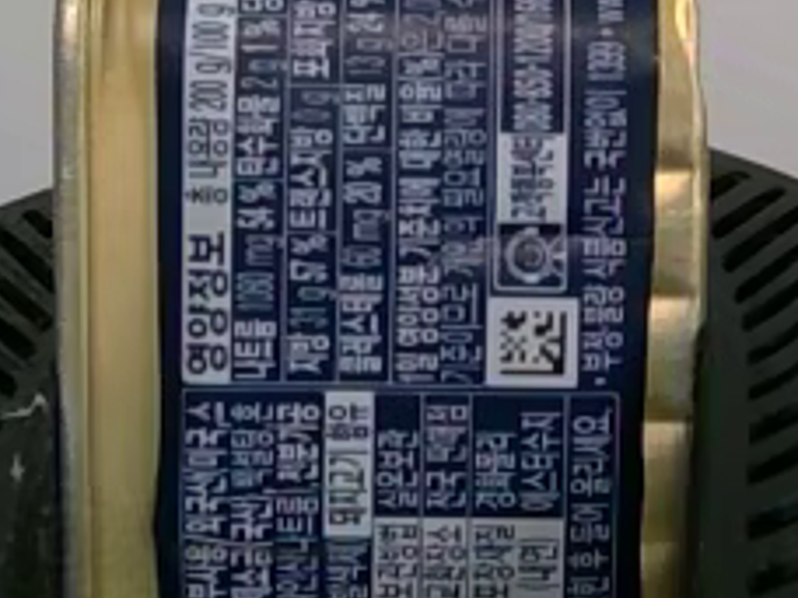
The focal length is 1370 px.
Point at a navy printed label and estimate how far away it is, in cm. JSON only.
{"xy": [407, 92], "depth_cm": 9.9}
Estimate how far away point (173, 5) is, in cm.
9.8
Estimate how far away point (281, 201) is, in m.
0.098
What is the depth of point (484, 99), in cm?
9.9
